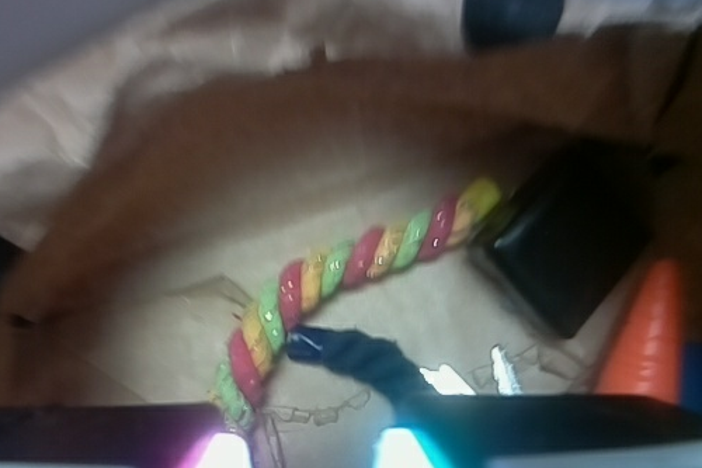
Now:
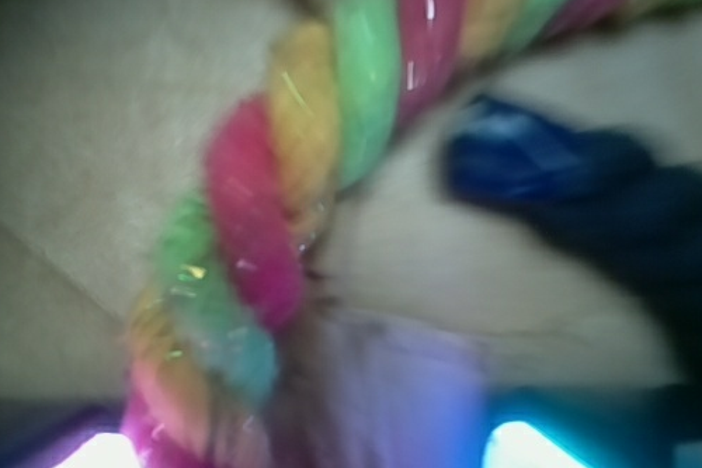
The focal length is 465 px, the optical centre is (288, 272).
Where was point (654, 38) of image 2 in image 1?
[402, 273]
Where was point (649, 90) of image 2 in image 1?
[403, 296]
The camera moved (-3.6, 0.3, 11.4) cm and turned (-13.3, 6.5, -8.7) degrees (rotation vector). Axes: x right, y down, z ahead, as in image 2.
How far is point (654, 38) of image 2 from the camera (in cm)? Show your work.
Match in image 1: (402, 273)
Lens distortion: too large to triangulate
Estimated depth ≈ 7.4 cm
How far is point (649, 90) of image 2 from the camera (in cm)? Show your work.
Match in image 1: (403, 296)
Lens distortion: too large to triangulate
Estimated depth ≈ 7.5 cm
